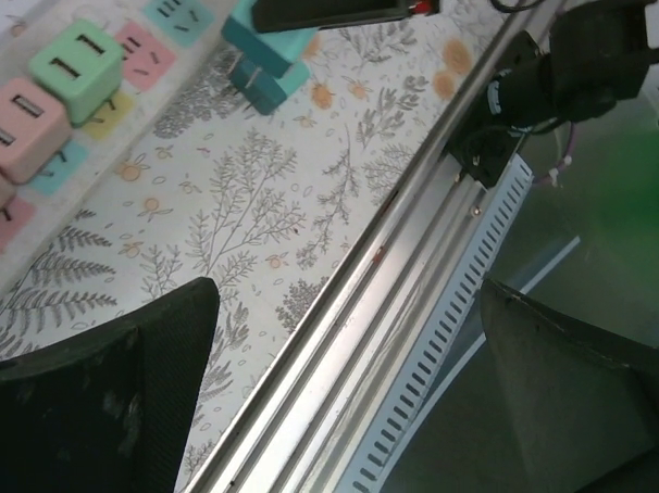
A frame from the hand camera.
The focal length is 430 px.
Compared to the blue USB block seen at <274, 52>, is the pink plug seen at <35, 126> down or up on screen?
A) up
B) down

B

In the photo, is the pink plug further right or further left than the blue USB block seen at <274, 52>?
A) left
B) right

A

